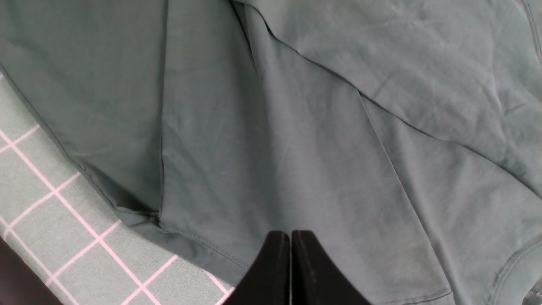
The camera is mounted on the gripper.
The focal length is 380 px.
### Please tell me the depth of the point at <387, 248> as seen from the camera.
roughly 317 mm

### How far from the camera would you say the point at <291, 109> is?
roughly 323 mm

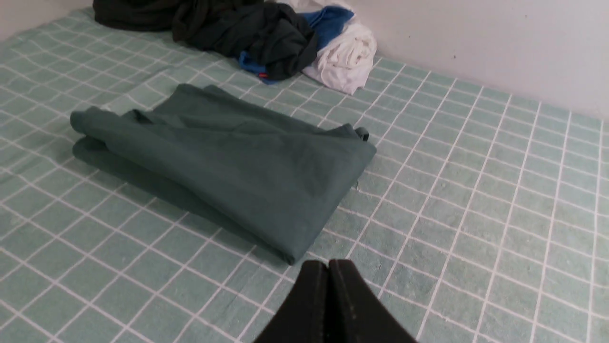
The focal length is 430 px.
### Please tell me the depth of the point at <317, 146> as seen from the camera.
roughly 563 mm

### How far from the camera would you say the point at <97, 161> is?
roughly 545 mm

